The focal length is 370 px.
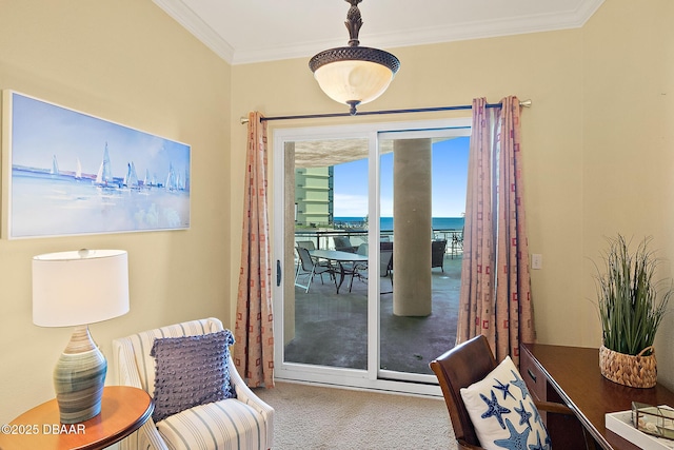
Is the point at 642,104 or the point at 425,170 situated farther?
the point at 425,170

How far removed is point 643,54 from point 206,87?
9.34ft

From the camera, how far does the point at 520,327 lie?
2666mm

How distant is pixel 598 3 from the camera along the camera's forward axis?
243 cm

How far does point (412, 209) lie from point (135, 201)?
2062 mm

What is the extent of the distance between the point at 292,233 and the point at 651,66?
2.69 metres

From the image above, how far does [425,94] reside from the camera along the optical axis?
2.94 m

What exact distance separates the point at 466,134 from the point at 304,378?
8.22ft

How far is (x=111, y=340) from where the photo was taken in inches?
83.7

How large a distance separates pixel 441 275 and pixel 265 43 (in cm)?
245

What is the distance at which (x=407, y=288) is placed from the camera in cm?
327

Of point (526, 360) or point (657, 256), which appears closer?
point (657, 256)

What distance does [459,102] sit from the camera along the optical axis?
287 centimetres

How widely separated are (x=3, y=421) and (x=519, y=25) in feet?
12.4

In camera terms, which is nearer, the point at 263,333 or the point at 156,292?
the point at 156,292

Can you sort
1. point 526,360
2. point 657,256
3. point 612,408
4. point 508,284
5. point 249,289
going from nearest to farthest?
point 612,408
point 657,256
point 526,360
point 508,284
point 249,289

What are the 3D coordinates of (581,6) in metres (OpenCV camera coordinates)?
(1.68, -1.49, 2.55)

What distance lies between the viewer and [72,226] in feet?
6.07

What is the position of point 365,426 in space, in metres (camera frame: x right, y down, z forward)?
(0.20, 1.41, 2.61)

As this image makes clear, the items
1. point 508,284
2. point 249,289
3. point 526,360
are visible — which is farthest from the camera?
point 249,289

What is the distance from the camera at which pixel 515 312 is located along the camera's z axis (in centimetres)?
264

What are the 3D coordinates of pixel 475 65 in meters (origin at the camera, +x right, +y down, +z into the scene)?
(1.06, -1.21, 2.85)

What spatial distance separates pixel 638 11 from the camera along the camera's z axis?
2006 millimetres
